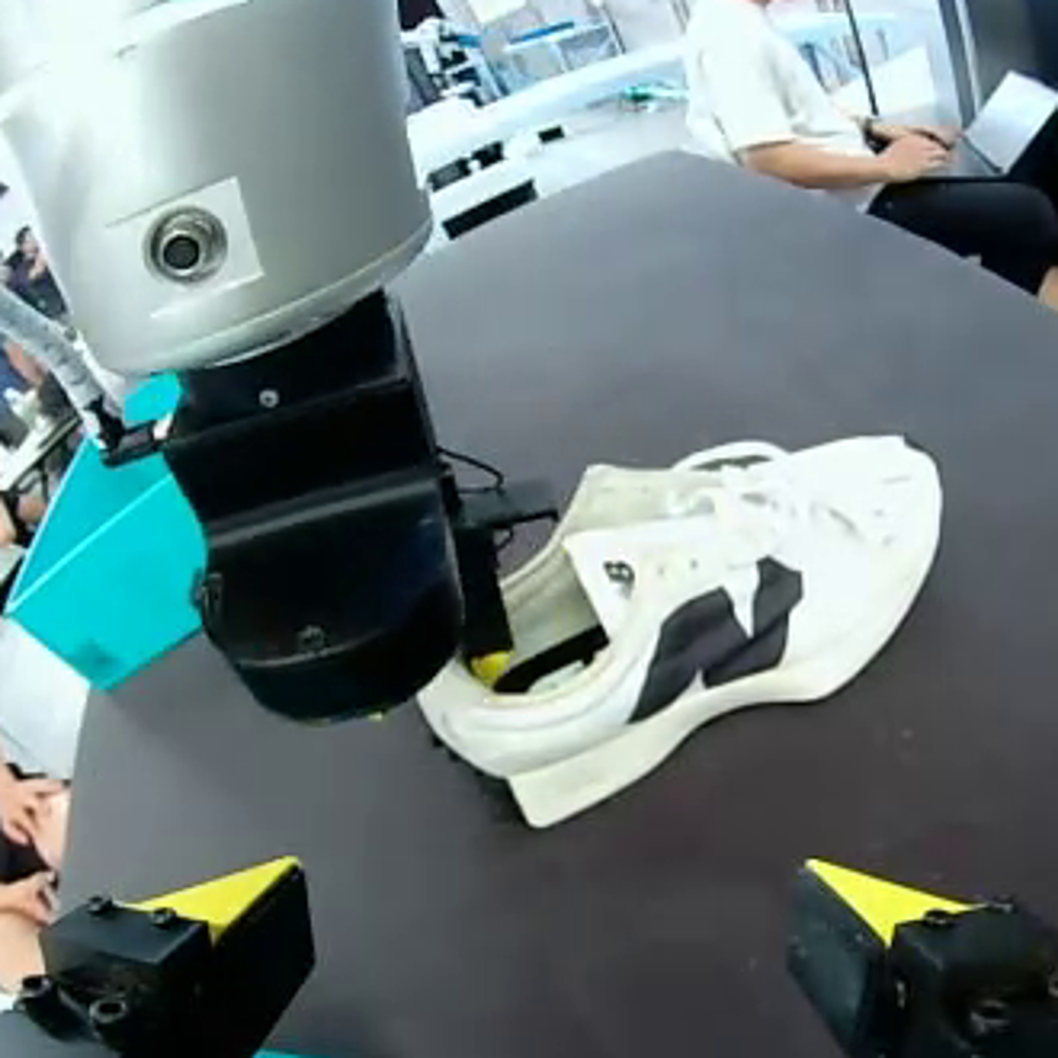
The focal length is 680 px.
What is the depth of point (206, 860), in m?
0.399
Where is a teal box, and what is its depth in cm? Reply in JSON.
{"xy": [117, 559], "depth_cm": 48.3}
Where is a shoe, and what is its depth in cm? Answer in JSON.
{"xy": [713, 585], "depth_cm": 28.0}
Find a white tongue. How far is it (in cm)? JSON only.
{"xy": [613, 559], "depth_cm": 28.7}
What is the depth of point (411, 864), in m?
0.347
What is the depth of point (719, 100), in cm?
93.8
